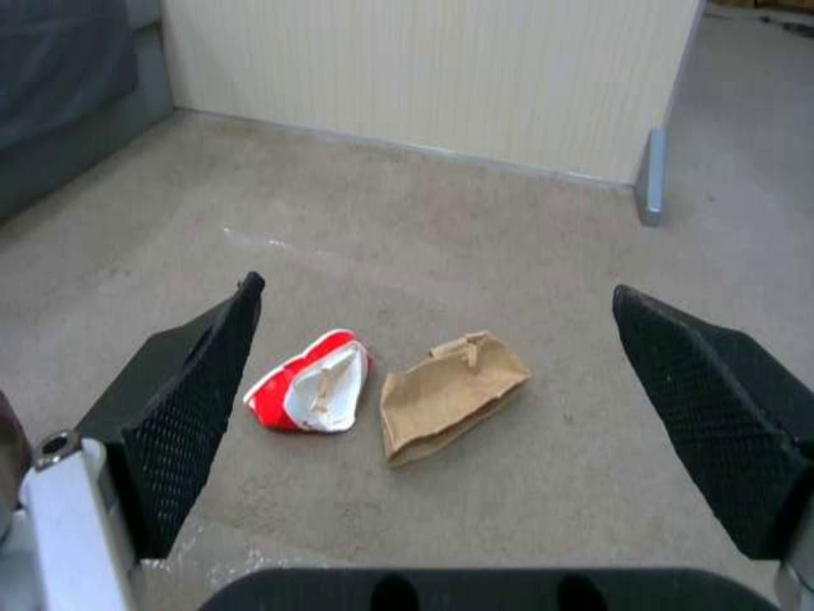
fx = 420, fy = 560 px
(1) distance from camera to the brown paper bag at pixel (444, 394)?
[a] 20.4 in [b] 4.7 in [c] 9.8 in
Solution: a
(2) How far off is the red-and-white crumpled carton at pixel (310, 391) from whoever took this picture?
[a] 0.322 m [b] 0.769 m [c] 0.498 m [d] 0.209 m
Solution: c
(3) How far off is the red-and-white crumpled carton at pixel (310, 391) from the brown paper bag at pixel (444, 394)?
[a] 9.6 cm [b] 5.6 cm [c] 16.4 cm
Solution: c
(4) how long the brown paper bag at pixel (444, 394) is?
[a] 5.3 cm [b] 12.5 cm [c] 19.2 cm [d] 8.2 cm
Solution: c
